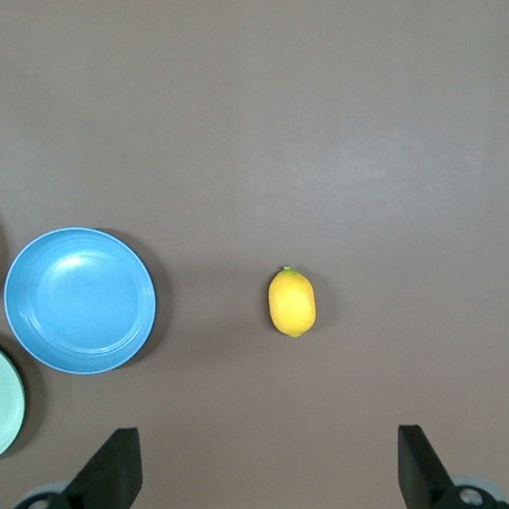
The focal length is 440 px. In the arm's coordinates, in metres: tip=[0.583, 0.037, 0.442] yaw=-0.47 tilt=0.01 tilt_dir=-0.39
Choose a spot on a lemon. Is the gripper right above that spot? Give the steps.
Lemon: pixel (292, 304)
Going straight down, the gripper lands at: (283, 285)
Error right in the picture ≈ 0.010 m
Error up in the picture ≈ -0.023 m
Picture right, in the arm's axes = (cos(yaw), sin(yaw)) = (cos(-0.47), sin(-0.47)) = (0.892, -0.453)
Picture up, in the arm's axes = (-sin(yaw), cos(yaw)) = (0.453, 0.892)
Move = error right × picture right + error up × picture up = 0.010 × (0.892, -0.453) + (-0.023) × (0.453, 0.892) = (-0.001, -0.025) m
Target = tip + move = (0.583, 0.037) + (-0.001, -0.025) = (0.582, 0.012) m
Distance to move = √((-0.001)² + (-0.025)²) = 0.025 m
Lined up (within 0.02 m)? 0.025 ≥ 0.02, so no
